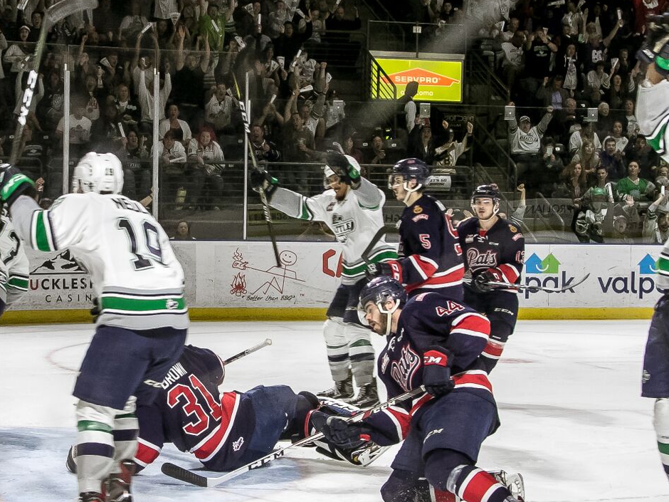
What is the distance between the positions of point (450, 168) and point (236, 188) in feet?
7.18

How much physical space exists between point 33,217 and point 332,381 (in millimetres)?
3667

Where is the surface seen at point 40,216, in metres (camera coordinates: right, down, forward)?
(-0.94, -0.11, 3.90)

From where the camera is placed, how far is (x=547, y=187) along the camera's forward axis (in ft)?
39.2

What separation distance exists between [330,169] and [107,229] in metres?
2.95

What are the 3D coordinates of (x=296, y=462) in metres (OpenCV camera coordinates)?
(-0.16, 0.88, 5.16)

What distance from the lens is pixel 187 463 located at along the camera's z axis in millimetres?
5029

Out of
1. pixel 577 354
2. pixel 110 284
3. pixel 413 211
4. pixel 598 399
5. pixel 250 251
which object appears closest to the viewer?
pixel 110 284

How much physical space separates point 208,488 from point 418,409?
89 centimetres

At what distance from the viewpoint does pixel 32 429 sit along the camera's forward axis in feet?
18.5

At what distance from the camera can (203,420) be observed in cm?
455

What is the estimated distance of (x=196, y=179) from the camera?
417 inches

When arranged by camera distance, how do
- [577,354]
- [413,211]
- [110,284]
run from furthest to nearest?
[577,354] > [413,211] > [110,284]

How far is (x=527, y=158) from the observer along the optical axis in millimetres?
12162

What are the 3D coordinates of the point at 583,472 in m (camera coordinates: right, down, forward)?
(1.00, 0.90, 5.16)

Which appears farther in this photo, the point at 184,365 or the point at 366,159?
the point at 366,159

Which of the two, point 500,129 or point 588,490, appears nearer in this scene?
point 588,490

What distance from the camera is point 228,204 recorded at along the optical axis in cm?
1078

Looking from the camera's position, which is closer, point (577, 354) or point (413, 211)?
point (413, 211)

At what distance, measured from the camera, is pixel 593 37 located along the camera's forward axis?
48.4 feet

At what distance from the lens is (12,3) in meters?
11.5

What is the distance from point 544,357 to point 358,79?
499 centimetres

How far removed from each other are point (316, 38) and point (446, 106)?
1763mm
